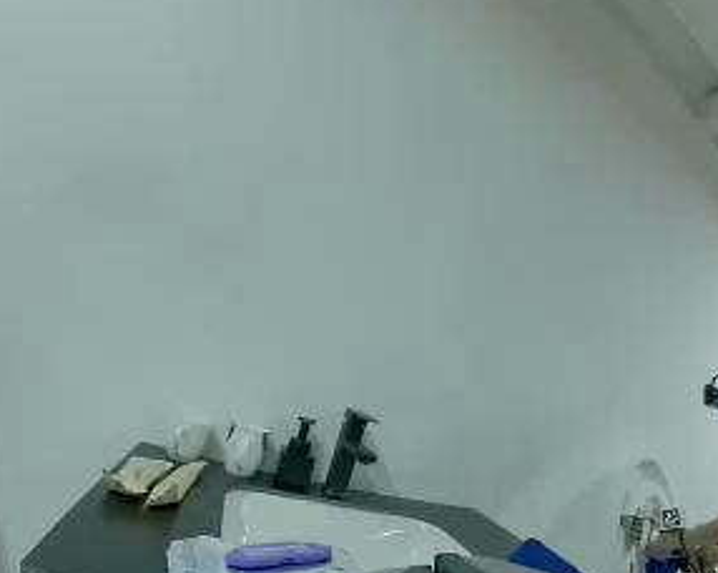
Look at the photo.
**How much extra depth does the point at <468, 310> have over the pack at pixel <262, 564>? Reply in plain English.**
The point at <468, 310> is farther from the camera than the pack at pixel <262, 564> by 61.7 centimetres.

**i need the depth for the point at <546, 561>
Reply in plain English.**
From the look of it, the point at <546, 561> is 45.5 centimetres from the camera.

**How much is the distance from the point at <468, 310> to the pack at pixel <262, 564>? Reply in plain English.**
The direct distance between the point at <468, 310> and the pack at pixel <262, 564> works out to 75.3 centimetres.

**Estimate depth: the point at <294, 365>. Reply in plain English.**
The distance between the lens and the point at <294, 365> is 77.8 centimetres.

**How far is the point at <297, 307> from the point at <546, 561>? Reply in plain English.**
The vector from the point at <297, 307> to the point at <546, 561> has a length of 67.7 centimetres.

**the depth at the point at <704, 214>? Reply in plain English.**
From the look of it, the point at <704, 214> is 142.5 centimetres from the camera.

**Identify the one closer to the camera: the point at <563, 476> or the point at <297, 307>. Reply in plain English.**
Of the point at <563, 476> and the point at <297, 307>, the lower depth value goes to the point at <297, 307>.

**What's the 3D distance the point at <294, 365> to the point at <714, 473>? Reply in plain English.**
Going straight from the point at <294, 365> to the point at <714, 473> covers 213.6 centimetres.

